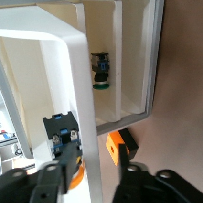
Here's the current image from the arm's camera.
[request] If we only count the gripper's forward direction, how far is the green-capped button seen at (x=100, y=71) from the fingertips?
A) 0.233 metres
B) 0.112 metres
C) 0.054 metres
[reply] A
